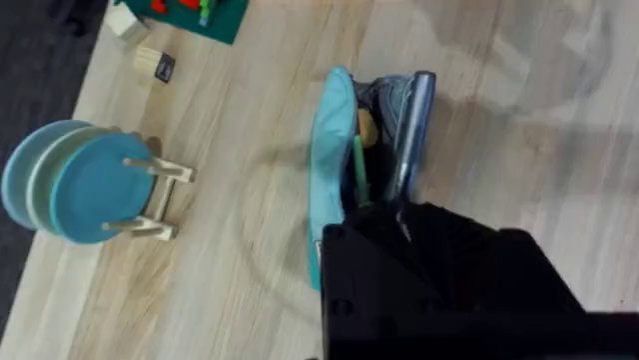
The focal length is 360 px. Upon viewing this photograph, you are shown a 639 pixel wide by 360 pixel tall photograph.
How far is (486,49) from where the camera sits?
0.40 metres

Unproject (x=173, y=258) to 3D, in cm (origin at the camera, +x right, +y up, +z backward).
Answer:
(-16.5, -8.6, -41.9)

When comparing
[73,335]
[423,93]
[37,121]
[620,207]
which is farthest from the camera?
[37,121]

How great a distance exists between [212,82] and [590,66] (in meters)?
0.41

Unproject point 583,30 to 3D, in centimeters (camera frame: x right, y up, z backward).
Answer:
(28.3, 16.2, -38.6)

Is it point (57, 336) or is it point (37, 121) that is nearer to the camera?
point (57, 336)

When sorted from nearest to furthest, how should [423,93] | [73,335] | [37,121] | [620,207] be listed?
[423,93], [620,207], [73,335], [37,121]

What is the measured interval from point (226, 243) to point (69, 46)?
1.38m

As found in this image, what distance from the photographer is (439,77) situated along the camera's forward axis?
0.40m

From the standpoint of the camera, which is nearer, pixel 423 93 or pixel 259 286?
pixel 423 93

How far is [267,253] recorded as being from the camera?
40.8 cm

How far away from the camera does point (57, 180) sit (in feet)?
1.01

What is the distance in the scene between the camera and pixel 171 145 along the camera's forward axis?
42.6 cm

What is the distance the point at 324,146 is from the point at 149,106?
0.780ft

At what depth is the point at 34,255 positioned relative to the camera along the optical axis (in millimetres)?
436

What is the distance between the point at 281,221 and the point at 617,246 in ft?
1.15

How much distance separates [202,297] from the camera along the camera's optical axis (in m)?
0.41

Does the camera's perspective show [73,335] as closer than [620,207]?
No

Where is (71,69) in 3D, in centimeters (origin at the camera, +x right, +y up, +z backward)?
(-91.4, 42.5, -135.4)

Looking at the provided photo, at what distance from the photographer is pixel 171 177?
0.41 metres

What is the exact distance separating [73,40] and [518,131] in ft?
5.11

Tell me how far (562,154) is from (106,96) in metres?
0.52

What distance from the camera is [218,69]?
1.395 ft
